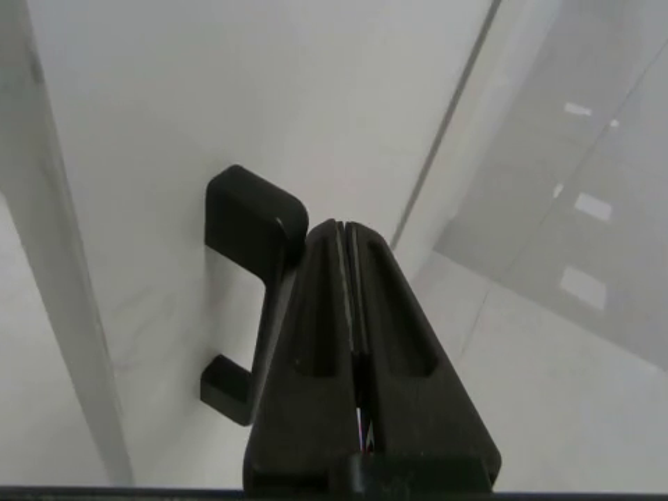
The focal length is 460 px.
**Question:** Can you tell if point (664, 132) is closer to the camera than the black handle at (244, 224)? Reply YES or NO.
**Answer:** NO

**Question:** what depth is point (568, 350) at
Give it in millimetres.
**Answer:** 1035

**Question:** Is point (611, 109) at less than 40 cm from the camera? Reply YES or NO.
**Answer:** NO

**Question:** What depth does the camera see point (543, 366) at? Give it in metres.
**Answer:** 0.983

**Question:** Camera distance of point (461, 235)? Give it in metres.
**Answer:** 1.155

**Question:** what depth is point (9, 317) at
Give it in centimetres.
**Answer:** 78.8

